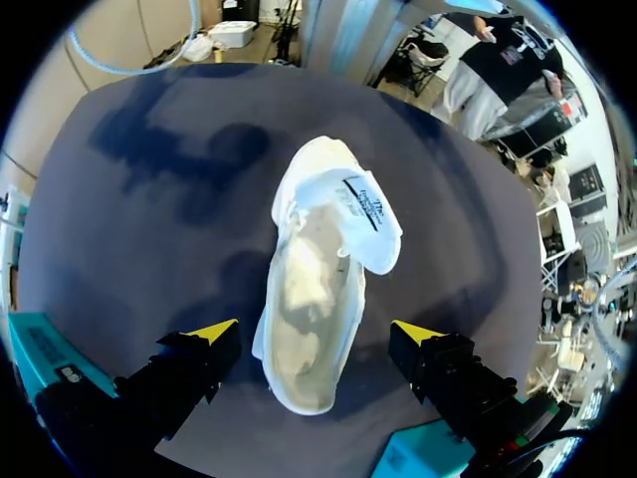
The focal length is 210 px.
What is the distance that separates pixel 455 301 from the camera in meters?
0.284

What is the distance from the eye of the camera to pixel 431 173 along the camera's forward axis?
32.2cm

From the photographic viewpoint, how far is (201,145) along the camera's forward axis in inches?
9.95

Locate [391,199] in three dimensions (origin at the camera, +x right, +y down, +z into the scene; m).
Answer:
(0.110, -0.065, 0.292)

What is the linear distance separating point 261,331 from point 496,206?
54.0 cm

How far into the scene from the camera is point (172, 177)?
23.6cm

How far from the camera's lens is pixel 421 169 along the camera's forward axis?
12.55 inches

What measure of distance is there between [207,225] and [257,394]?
22.3 cm

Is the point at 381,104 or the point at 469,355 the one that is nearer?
the point at 469,355

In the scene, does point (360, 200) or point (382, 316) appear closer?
point (360, 200)

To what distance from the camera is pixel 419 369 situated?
6.7cm

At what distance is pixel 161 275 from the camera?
0.212 meters

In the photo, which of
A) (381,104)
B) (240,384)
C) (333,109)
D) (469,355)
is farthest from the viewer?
(381,104)

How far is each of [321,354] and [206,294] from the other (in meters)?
0.150

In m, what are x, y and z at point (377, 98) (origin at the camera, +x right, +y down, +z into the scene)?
(0.124, -0.296, 0.340)

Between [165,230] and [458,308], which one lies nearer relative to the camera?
[165,230]

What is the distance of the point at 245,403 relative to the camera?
0.201 metres

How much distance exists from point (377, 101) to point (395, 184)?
0.198 m

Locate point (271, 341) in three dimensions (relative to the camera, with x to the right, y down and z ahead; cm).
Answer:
(-3.5, 7.5, 14.8)

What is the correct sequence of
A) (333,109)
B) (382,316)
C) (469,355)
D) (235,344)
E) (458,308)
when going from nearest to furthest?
(469,355) < (235,344) < (382,316) < (458,308) < (333,109)

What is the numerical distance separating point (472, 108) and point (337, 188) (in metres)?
1.367

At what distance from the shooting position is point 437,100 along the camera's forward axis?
988 mm

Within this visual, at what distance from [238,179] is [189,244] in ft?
0.343
